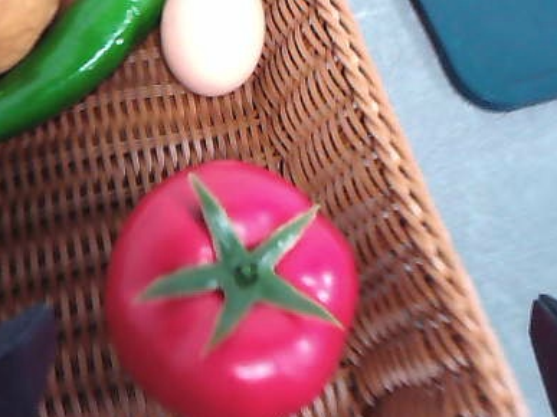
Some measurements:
- distance camera to the point at (508, 111): 12.7 inches
- the point at (492, 296)/the point at (281, 406) closer to camera: the point at (281, 406)
- the point at (313, 141) depth: 10.5 inches
